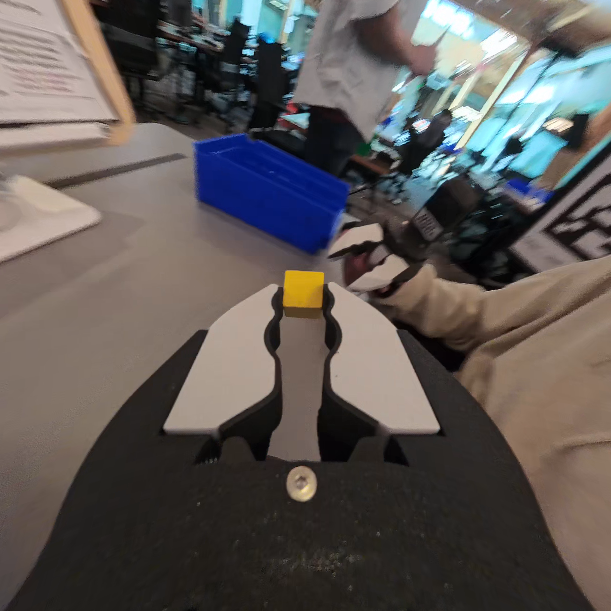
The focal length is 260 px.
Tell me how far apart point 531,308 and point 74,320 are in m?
0.61

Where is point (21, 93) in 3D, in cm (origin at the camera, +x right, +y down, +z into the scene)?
(-26.5, -19.7, 23.9)

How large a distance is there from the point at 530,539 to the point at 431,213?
1.121ft

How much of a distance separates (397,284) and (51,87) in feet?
1.41

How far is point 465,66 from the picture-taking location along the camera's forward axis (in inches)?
187.00

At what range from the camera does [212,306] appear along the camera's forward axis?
1.127 feet

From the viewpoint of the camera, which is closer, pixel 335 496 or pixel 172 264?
pixel 335 496

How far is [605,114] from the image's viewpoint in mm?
2723

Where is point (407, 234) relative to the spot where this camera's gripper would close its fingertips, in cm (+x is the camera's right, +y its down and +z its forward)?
(14.2, -8.8, 21.0)

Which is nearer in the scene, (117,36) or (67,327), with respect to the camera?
(67,327)

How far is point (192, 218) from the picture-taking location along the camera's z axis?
0.47 metres

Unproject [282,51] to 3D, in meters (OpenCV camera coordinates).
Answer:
(-0.190, -2.061, 2.082)

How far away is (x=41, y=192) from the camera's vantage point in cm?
37.3

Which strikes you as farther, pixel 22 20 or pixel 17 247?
pixel 17 247

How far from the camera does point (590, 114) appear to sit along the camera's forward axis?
65.09 inches

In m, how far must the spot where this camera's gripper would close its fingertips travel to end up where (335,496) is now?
0.11

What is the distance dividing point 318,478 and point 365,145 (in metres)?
1.87

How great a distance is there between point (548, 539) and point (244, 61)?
16.144 feet

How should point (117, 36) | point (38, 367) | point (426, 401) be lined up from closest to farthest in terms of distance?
point (426, 401), point (38, 367), point (117, 36)

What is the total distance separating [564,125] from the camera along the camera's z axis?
2023 mm

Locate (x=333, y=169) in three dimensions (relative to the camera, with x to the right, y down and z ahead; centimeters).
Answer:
(14.3, -69.0, 130.2)

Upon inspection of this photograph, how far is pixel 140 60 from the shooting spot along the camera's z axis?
2239 millimetres

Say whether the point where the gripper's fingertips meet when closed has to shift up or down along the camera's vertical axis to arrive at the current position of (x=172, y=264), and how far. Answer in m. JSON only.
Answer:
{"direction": "up", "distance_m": 0.050}

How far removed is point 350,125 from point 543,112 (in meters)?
5.48

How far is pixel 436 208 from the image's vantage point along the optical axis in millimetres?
314

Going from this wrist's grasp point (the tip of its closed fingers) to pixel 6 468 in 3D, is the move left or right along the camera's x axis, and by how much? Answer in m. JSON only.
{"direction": "left", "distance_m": 0.207}

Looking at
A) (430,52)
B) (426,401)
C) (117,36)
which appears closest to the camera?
(426,401)
